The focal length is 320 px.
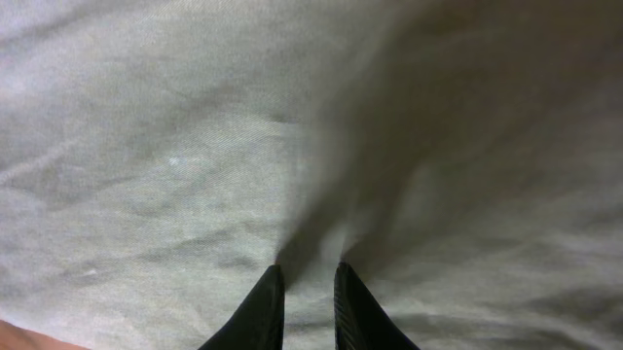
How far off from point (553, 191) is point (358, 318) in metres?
0.070

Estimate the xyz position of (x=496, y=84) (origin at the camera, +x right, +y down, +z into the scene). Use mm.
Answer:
(51, -24, 84)

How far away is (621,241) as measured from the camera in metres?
0.090

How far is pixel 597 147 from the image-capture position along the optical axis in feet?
0.270

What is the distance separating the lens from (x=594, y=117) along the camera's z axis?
80mm

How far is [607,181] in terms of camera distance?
8.5 centimetres

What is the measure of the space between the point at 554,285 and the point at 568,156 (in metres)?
0.045

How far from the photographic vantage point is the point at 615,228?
0.089 meters

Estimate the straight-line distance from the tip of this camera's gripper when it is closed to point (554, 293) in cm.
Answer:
8.1

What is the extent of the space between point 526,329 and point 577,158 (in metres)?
0.066

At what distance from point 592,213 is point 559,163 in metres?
0.018

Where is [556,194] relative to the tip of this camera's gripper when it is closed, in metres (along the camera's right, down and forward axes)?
(0.072, -0.029, -0.005)

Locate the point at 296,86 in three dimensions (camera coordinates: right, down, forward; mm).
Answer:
(-4, -27, 99)

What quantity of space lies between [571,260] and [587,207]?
0.019 meters

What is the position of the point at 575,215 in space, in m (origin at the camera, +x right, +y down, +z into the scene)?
(0.077, 0.012, 0.091)

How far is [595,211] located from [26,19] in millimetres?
192

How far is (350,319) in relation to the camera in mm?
65

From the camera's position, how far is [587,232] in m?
0.092

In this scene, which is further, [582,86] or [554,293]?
[554,293]

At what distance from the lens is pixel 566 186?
8.8 centimetres

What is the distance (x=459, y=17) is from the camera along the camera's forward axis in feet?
0.264
